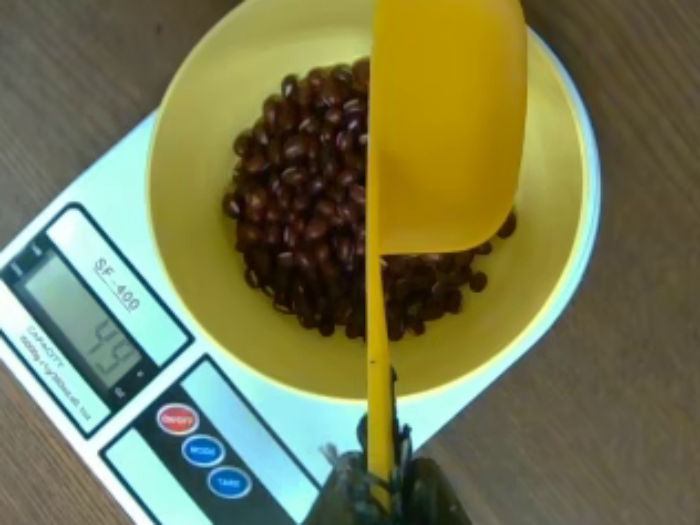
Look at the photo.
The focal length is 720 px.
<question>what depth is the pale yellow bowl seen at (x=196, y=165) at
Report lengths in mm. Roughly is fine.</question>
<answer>220</answer>
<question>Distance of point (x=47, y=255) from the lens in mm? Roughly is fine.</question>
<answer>269</answer>
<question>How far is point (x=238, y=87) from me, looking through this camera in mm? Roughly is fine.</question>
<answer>221</answer>
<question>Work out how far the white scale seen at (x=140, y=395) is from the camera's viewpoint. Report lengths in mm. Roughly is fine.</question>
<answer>264</answer>
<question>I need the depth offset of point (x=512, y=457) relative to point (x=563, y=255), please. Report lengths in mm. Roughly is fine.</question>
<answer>77</answer>
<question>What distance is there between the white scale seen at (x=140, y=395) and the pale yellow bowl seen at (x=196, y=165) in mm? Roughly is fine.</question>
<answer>93</answer>
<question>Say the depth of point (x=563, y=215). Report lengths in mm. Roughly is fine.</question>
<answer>198</answer>
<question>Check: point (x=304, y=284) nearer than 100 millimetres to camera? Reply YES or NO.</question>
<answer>NO</answer>
